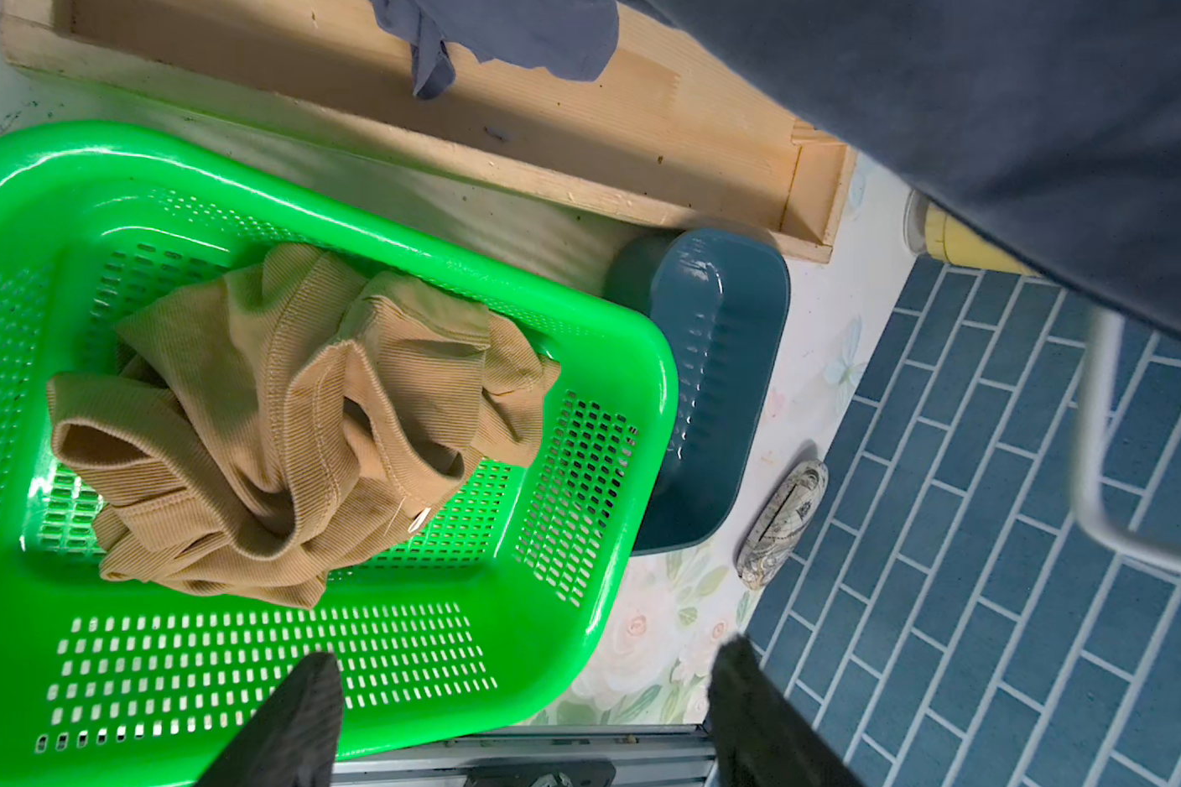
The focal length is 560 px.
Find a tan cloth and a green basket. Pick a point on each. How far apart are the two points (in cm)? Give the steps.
Tan cloth: pixel (313, 398), depth ≈ 25.6 cm
Green basket: pixel (5, 677), depth ≈ 25.2 cm
Offset in the image plane ≈ 18.0 cm
Depth offset = 25.6 - 25.2 = 0.4 cm
Distance = √(offset in the image plane² + depth offset²) = √(18.0² + 0.4²) = 18.0 cm
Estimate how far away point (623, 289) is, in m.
0.42
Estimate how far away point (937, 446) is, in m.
0.69
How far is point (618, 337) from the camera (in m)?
0.35
